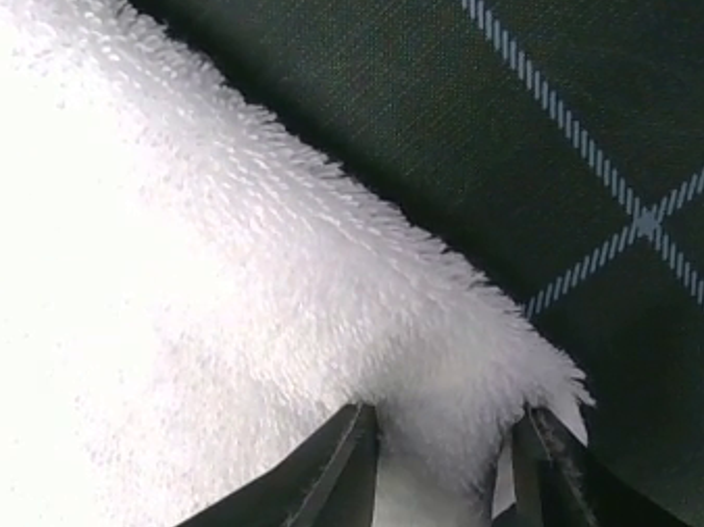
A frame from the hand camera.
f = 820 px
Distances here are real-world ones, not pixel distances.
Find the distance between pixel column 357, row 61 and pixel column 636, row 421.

3.2 inches

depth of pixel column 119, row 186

5.8 inches

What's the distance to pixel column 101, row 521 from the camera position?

6.6 inches

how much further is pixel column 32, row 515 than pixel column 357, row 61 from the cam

1.2 inches

